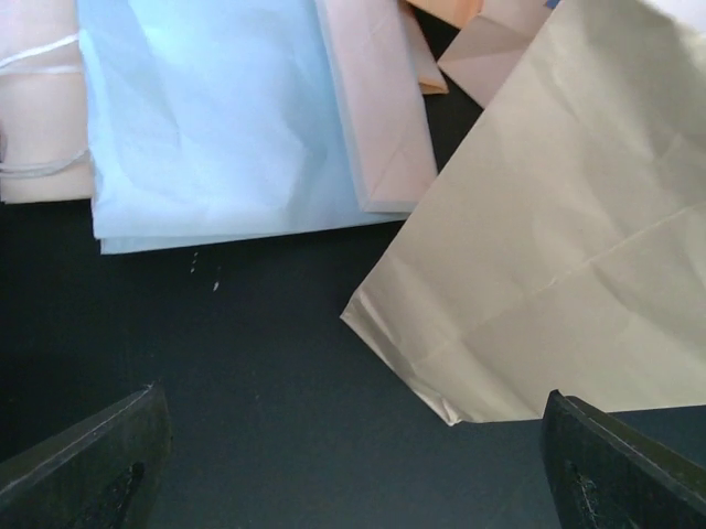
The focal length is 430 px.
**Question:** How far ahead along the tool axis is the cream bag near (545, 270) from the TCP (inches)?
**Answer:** 2.5 inches

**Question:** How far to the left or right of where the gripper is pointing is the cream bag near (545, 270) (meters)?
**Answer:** 0.065 meters right

